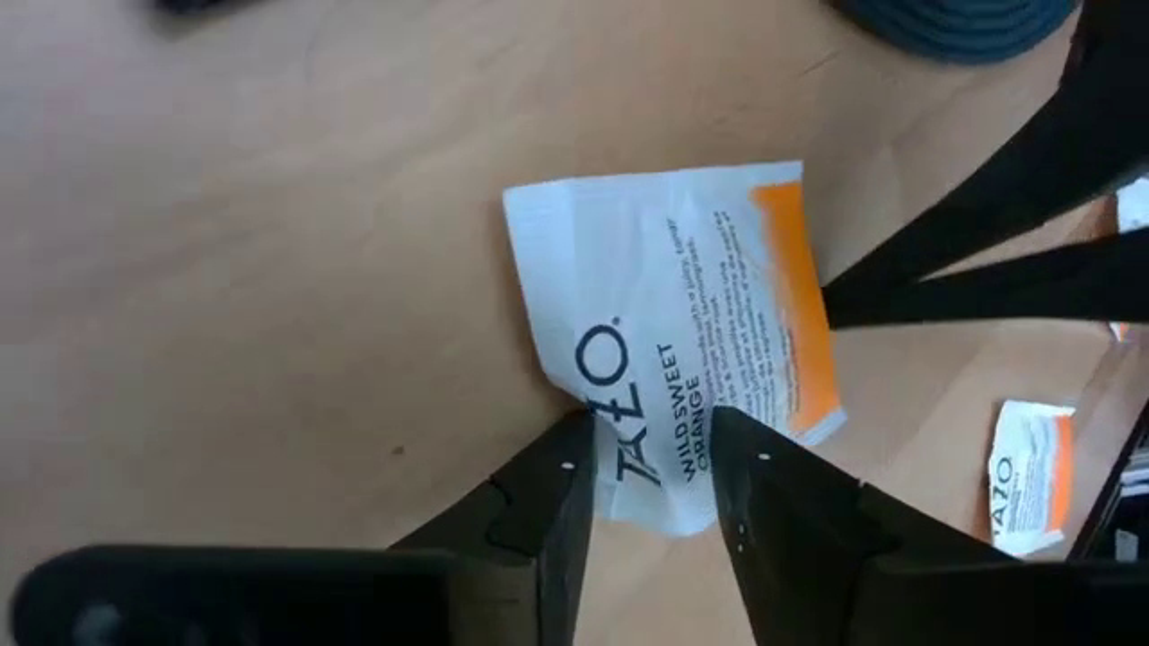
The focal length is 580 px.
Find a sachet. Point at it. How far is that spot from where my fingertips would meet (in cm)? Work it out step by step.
Where the fingertips would meet: pixel (633, 430), depth ≈ 11.0 cm
Sachet: pixel (683, 341), depth ≈ 9.7 cm
Ahead = object depth - fingertip depth = 9.7 - 11.0 = -1.3 cm
Right of the fingertips ≈ 0.7 cm
Down from the fingertips ≈ -1.7 cm
Distance = sqrt(ahead^2 + right^2 + down^2) = sqrt((-1.3)^2 + 0.7^2 + (-1.7)^2) = 2.3 cm
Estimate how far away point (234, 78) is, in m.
0.064
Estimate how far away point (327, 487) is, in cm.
7.6
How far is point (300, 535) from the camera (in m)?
0.075
